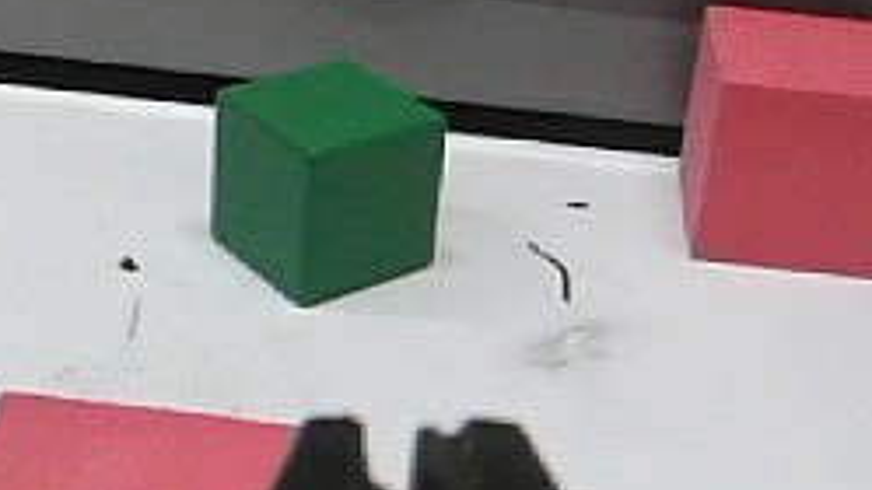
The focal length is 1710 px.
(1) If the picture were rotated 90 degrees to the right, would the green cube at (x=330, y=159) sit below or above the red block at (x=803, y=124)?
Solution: above
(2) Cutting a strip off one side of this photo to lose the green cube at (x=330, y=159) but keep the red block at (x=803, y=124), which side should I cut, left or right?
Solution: left
